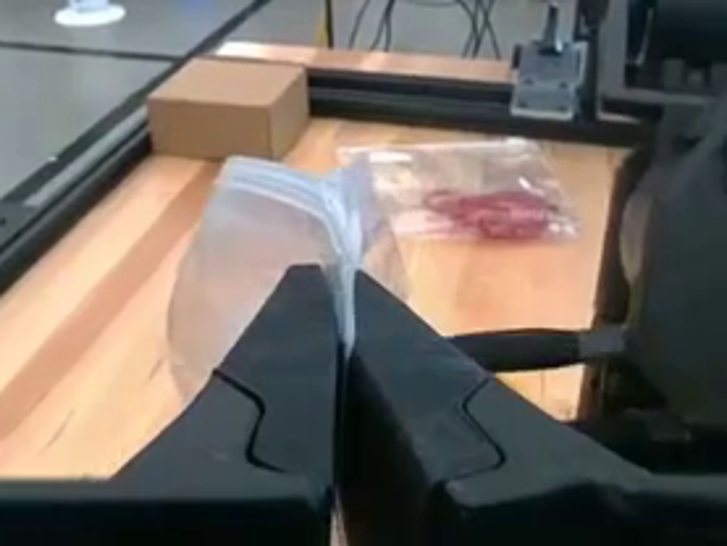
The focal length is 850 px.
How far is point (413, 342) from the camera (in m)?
0.083
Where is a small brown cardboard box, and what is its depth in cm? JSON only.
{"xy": [229, 108], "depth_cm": 67.9}
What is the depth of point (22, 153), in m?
2.571
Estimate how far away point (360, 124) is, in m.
0.751
